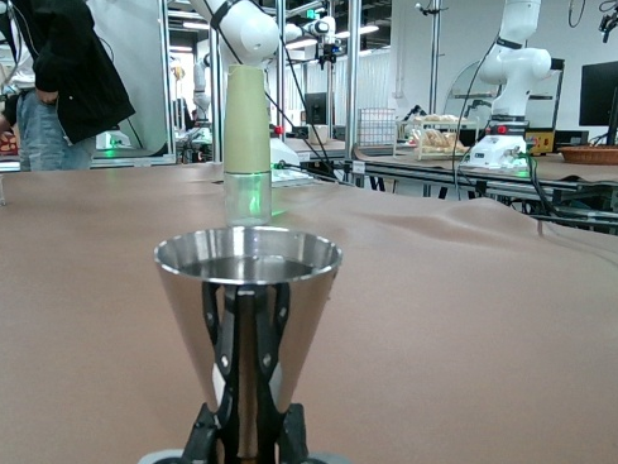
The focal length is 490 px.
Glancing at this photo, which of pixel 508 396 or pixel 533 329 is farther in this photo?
pixel 533 329

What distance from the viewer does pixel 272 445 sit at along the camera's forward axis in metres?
0.125

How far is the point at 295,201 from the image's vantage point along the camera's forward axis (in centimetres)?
97.1

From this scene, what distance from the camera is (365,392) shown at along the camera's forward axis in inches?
11.37

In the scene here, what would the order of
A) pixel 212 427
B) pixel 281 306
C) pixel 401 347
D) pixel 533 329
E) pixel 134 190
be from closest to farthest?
pixel 281 306 < pixel 212 427 < pixel 401 347 < pixel 533 329 < pixel 134 190

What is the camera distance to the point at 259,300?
4.11 inches

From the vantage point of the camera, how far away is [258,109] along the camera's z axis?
0.714 m

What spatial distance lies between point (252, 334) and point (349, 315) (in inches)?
12.11

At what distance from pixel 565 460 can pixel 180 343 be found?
246mm

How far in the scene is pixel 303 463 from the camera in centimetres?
11.7

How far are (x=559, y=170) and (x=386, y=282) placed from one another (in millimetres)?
1519

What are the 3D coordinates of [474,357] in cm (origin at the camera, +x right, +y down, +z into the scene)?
(11.2, 8.5, 33.5)

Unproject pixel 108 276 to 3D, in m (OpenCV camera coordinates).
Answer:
(-0.211, 0.046, 0.500)

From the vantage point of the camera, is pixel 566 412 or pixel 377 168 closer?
pixel 566 412

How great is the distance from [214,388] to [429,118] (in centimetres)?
220.4

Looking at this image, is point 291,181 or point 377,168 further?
point 377,168

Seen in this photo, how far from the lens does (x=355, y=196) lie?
3.368 ft

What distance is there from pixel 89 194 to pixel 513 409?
1.026 meters

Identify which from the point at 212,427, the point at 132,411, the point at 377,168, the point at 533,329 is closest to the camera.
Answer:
the point at 212,427

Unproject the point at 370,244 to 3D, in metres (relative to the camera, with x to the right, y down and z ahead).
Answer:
(0.079, 0.017, 0.642)

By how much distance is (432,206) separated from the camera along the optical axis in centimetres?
92.0

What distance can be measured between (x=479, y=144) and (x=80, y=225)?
1.469 metres

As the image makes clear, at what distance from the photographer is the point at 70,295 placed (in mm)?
442
